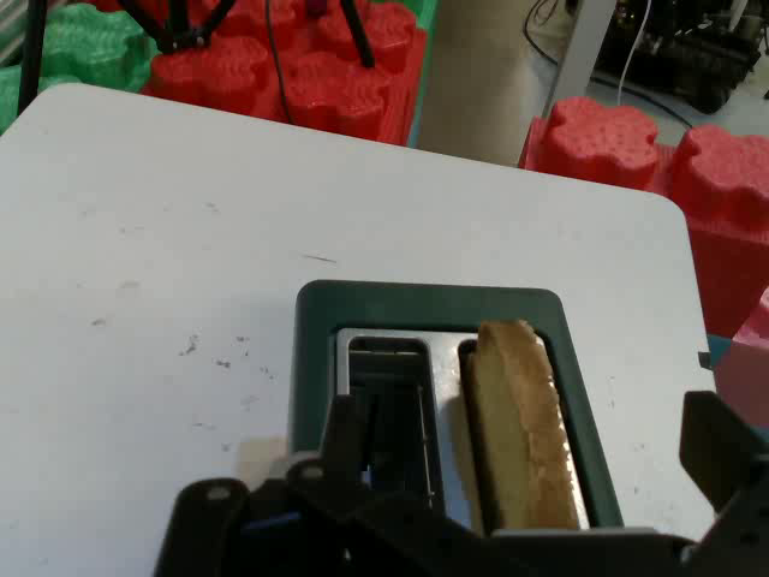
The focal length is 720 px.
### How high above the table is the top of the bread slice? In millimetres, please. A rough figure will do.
Its top is 219 mm up.

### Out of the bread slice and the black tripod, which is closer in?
The bread slice is nearer.

